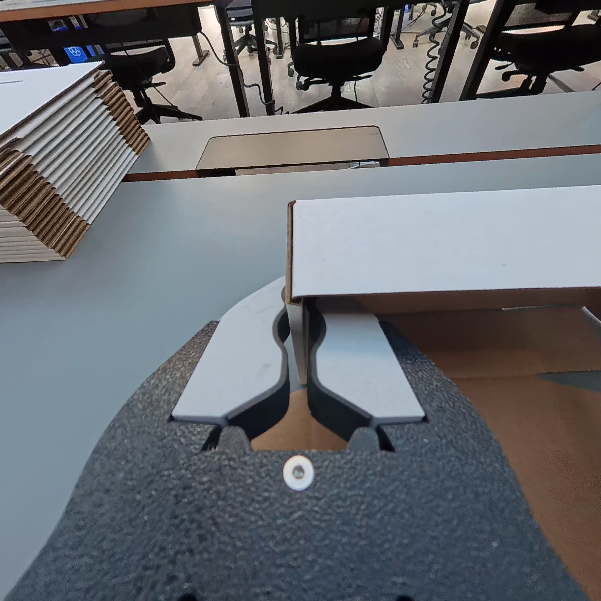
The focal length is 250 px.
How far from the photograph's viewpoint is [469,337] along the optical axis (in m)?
0.179

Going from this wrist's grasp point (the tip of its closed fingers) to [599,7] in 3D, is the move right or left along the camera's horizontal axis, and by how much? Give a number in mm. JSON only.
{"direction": "right", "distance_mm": 1257}

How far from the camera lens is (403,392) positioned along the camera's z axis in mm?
69

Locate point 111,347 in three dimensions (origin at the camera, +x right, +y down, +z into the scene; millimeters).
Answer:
(-146, 37, 195)

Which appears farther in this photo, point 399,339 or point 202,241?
point 202,241

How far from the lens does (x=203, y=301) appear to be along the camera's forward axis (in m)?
0.215

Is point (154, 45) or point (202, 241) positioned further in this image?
point (154, 45)

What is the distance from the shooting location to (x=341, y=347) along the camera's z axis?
0.083 metres

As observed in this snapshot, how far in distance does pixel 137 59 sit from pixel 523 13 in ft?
7.515

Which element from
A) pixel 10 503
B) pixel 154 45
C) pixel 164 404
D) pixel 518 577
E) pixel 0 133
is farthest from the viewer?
pixel 154 45

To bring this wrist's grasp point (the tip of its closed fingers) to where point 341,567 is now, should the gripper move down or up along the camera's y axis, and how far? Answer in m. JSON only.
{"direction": "down", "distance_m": 0.051}

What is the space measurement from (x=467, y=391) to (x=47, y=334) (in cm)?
31.7

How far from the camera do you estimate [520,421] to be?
5.81 inches

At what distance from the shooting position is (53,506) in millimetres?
141

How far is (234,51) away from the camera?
4.693ft

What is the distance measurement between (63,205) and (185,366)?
11.83 inches

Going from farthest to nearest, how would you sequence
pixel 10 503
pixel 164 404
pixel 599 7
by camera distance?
pixel 599 7
pixel 10 503
pixel 164 404

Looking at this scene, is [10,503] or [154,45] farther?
[154,45]

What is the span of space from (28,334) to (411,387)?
0.289 meters

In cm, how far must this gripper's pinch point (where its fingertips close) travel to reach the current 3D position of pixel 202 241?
15.9

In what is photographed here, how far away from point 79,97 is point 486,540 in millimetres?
455

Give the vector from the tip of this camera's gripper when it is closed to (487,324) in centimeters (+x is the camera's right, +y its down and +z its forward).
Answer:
(13.7, 2.8, 4.2)

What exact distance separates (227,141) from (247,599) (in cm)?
45.6

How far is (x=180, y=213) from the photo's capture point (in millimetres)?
286

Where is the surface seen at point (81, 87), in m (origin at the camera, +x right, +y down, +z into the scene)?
(-0.245, -0.237, 0.281)

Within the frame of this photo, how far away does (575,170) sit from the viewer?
27.9cm

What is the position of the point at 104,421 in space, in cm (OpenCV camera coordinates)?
(-12.8, 7.9, 16.5)
